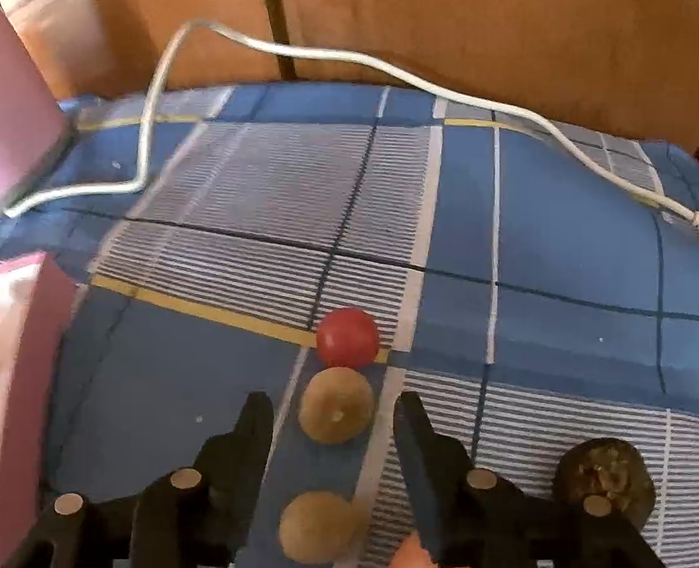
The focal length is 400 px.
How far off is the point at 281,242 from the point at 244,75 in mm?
212

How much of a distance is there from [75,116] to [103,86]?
60mm

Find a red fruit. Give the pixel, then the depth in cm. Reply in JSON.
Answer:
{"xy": [348, 338], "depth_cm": 14.9}

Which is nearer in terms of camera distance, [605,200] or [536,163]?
[605,200]

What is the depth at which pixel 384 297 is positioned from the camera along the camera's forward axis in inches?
7.02

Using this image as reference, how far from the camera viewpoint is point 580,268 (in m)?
0.176

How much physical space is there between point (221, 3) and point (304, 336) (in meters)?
0.287

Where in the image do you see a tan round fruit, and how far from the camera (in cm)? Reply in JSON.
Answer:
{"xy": [336, 405], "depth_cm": 13.3}

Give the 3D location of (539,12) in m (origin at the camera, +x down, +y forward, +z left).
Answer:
(-0.194, 0.212, -0.137)

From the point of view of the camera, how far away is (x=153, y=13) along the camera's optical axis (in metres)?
0.273

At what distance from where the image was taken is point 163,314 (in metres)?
0.177

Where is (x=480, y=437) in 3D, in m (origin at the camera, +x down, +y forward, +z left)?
(0.058, 0.140, -0.051)

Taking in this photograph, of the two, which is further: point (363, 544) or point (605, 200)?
point (605, 200)

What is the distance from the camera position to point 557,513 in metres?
0.066

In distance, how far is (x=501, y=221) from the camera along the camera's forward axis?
0.648 feet

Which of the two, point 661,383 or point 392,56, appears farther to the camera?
point 392,56

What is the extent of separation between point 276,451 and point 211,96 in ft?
0.925

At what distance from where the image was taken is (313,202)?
21.4cm

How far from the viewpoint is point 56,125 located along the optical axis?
10.37 inches

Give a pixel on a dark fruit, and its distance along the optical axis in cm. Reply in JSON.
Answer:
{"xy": [605, 476], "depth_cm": 10.6}
